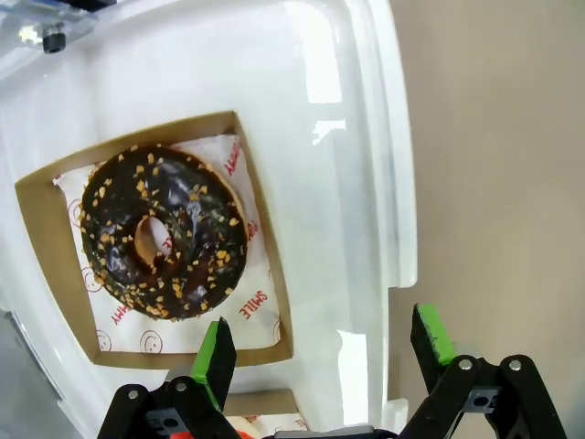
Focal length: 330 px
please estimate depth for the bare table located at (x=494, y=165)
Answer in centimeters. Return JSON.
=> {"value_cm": 17.1}
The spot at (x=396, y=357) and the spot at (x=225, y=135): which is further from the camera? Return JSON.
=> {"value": "spot at (x=396, y=357)"}
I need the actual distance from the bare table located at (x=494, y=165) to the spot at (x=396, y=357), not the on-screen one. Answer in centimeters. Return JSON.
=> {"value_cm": 14.4}
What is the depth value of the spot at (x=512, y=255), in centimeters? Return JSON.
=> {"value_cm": 18.9}
